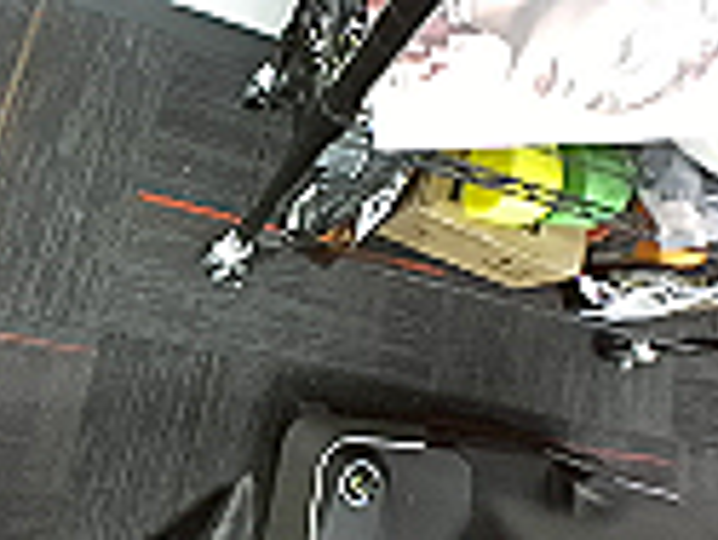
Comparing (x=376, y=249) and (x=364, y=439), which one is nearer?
(x=364, y=439)

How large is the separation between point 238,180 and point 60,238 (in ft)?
1.047

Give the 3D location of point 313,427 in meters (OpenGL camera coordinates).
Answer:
(-0.066, -0.223, -0.717)

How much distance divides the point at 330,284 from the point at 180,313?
0.923 ft

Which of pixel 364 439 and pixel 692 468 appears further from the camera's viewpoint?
pixel 692 468

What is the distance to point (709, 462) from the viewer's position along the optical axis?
126.0 cm

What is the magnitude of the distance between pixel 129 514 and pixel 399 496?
44.1 cm

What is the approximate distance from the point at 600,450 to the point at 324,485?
766 mm

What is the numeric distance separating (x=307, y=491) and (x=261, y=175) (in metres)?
0.559

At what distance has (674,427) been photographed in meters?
1.240

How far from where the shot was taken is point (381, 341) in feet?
3.292

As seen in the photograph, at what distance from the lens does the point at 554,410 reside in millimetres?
1126

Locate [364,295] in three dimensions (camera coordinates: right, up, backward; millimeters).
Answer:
(9, -51, -1006)

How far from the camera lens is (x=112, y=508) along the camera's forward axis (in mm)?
774

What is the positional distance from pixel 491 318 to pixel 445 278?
14.0cm

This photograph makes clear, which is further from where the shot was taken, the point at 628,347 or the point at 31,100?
the point at 628,347

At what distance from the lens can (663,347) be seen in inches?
43.55

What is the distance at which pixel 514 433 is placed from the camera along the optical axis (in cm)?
109.4

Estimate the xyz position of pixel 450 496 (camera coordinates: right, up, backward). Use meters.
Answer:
(0.125, -0.312, -0.711)

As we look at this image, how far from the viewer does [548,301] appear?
1.164 meters

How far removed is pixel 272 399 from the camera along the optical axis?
0.902 metres
